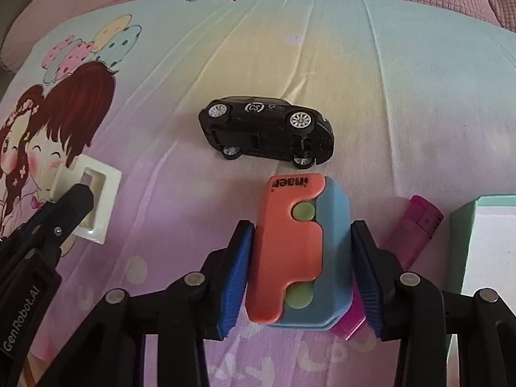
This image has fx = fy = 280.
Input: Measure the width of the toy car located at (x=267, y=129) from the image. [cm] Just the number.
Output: 3
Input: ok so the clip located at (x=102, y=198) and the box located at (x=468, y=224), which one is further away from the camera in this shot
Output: clip
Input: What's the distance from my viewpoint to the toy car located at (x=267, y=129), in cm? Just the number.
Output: 13
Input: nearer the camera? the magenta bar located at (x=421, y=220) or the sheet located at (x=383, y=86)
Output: magenta bar
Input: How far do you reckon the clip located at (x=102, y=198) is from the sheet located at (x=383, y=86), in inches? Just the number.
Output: 7
